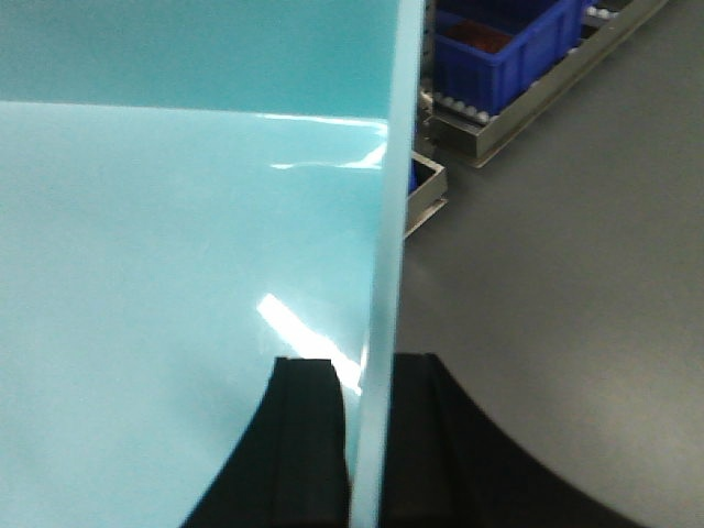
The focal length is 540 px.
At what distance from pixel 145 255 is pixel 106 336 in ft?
0.103

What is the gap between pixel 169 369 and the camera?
0.183 meters

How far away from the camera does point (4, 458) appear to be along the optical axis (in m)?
0.173

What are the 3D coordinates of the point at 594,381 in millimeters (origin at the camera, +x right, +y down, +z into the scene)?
(509, 283, 1148)

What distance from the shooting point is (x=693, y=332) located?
1.172 metres

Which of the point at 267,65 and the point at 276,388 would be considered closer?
the point at 276,388

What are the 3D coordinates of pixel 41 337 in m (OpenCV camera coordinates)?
(-0.109, 0.032, 0.192)

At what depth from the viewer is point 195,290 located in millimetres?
193

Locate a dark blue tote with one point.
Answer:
(507,48)

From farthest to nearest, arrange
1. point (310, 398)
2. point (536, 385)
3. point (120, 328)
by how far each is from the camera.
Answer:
point (536, 385) > point (120, 328) > point (310, 398)

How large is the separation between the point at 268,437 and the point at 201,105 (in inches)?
6.74

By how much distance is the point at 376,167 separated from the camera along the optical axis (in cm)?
21.3

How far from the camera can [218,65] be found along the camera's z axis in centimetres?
21.3

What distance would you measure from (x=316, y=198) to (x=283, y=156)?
24mm

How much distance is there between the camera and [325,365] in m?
0.104

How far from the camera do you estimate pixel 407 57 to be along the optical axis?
0.123 m

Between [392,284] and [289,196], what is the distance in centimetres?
10.8

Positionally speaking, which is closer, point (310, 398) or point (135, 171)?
point (310, 398)
